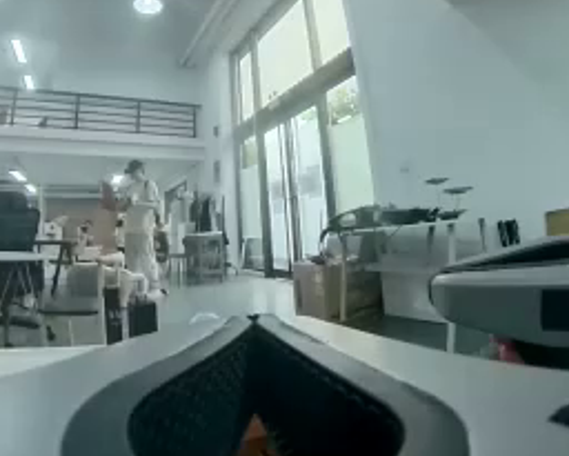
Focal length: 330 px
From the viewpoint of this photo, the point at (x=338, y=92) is 381 centimeters away.
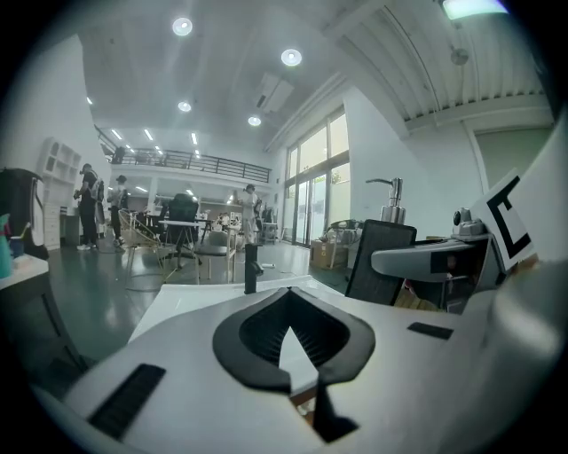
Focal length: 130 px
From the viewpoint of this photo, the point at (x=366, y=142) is 227 centimeters away.
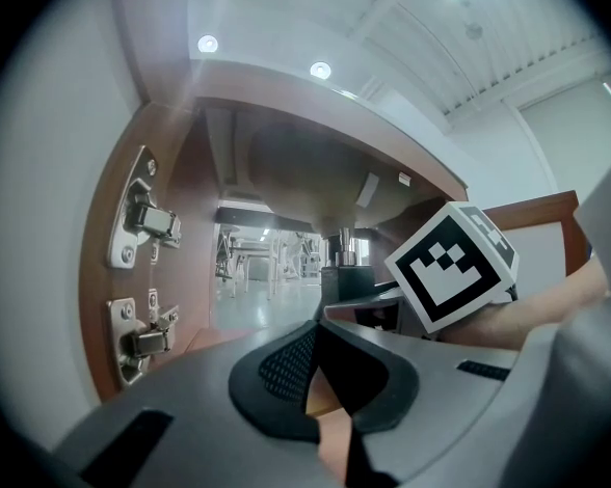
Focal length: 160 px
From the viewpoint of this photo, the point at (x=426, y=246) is 11 centimeters away.
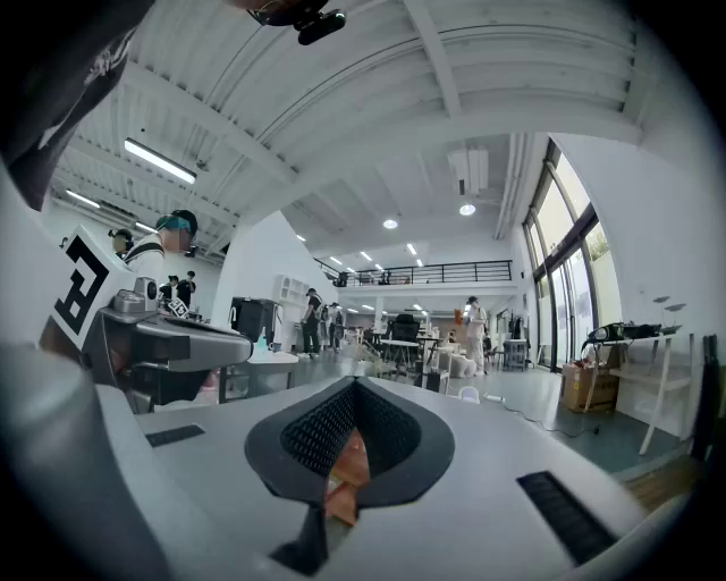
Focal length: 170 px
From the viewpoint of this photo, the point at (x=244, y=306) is 258 centimeters away.
